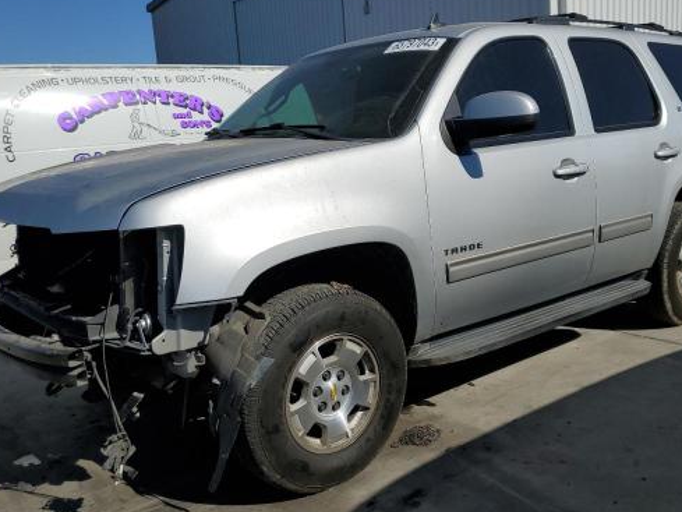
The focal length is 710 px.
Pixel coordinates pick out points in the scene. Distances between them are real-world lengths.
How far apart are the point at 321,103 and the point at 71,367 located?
1.84 m

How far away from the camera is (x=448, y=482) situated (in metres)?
2.99

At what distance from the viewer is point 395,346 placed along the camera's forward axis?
305 cm

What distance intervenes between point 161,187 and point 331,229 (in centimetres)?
67

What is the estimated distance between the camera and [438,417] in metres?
3.64

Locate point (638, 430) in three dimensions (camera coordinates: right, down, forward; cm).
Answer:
(140, 82, 335)

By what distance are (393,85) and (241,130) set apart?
0.89 metres

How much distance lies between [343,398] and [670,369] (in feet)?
7.18

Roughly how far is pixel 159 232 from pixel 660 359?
3.19 meters

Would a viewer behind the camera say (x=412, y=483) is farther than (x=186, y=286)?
Yes

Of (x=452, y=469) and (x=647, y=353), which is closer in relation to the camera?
(x=452, y=469)

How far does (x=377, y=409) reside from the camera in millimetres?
3066

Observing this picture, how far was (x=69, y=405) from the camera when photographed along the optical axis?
4221 millimetres

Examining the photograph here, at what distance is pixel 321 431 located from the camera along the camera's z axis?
9.69 feet

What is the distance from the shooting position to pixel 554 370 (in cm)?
418

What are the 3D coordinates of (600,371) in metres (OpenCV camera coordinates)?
(1.50, 0.67, 4.11)

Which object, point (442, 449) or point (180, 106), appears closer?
point (442, 449)

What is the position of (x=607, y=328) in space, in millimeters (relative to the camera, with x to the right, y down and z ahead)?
(1853, 505, 4942)

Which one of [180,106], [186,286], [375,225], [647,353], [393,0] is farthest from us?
[393,0]

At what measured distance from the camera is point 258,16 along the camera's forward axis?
59.1 feet

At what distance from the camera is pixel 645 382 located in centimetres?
391

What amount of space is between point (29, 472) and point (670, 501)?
285 cm

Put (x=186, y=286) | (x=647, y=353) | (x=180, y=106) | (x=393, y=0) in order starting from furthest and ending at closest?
(x=393, y=0), (x=180, y=106), (x=647, y=353), (x=186, y=286)
